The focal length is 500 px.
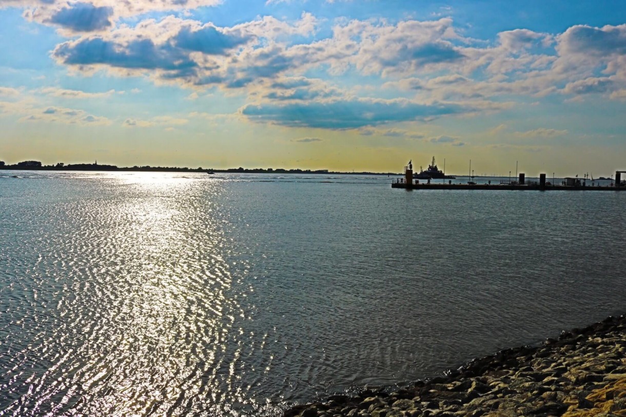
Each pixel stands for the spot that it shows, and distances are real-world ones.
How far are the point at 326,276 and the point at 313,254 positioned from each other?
19.3 feet

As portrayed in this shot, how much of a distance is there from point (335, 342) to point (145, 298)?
7979mm

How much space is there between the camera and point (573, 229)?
137ft

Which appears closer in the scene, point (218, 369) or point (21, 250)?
point (218, 369)

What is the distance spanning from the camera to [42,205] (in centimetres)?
5991

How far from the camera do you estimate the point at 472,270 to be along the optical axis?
23.8m

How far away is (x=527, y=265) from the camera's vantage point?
25.4 meters

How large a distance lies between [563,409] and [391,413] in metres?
2.79

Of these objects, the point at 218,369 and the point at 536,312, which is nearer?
the point at 218,369

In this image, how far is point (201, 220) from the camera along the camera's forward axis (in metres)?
46.2

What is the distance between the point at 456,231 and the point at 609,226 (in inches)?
618

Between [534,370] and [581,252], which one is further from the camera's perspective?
[581,252]

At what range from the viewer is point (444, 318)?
15992 millimetres

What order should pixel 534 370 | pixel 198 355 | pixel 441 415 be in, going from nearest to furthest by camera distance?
1. pixel 441 415
2. pixel 534 370
3. pixel 198 355

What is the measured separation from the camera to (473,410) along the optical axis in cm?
848

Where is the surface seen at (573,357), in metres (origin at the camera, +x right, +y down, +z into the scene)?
(5.97, 3.42, 11.37)

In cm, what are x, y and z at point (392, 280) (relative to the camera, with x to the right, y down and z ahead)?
(345, 310, 2142)

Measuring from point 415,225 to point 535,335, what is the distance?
2953cm

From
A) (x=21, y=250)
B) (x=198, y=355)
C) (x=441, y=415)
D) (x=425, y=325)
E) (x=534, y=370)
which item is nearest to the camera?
(x=441, y=415)

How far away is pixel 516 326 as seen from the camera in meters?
15.2

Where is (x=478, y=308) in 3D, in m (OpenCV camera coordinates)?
(5.73, 3.46, 17.16)

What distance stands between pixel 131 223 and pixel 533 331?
36311 millimetres

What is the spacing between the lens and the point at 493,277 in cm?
2222
